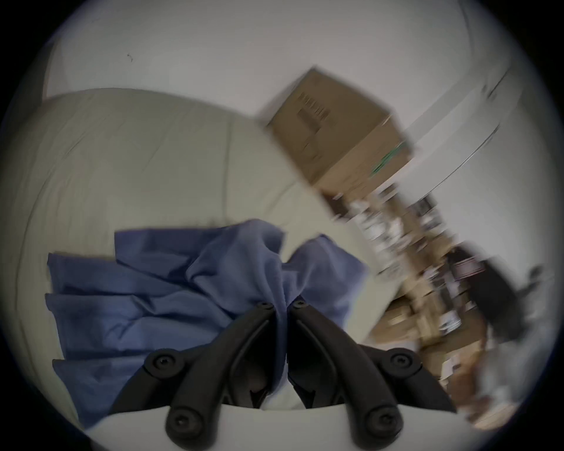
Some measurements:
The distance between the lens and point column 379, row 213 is 963 millimeters.
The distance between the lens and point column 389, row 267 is 654 millimeters.
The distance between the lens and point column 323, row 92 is 644 millimeters.
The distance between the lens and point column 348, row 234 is 669 millimeters.
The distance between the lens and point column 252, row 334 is 67 millimeters.
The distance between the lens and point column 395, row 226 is 1023 millimeters.
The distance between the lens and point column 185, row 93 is 580 millimeters.
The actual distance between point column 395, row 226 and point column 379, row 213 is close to 208 millimeters.
